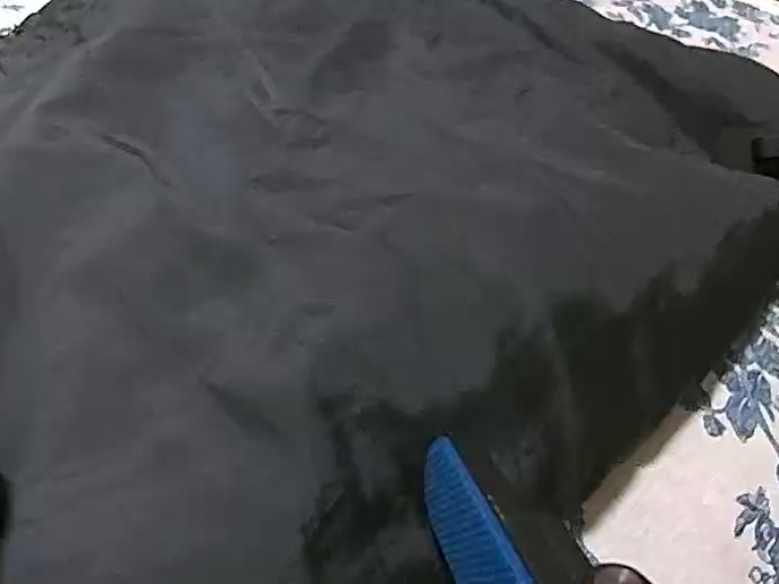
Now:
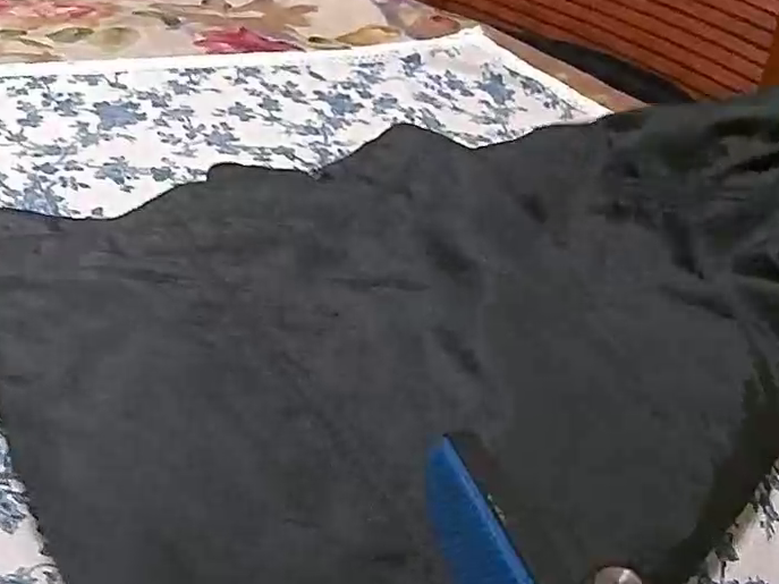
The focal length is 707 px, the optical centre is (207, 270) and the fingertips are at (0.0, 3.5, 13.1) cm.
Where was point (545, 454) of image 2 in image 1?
[509, 353]
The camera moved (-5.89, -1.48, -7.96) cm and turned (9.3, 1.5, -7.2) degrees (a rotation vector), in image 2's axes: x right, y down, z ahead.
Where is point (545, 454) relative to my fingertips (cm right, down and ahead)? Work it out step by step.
Match in image 1: (509, 353)
Lens distortion: too large to triangulate
Depth by eye: about 23.1 cm
Right of the camera: about 12.4 cm
Down from the camera: about 6.7 cm
From the fingertips = (right, down, depth) - fingertips = (12.4, 6.7, 23.1) - (0.0, 3.5, 13.1) = (12.4, 3.2, 10.0) cm
Between the fingers? no
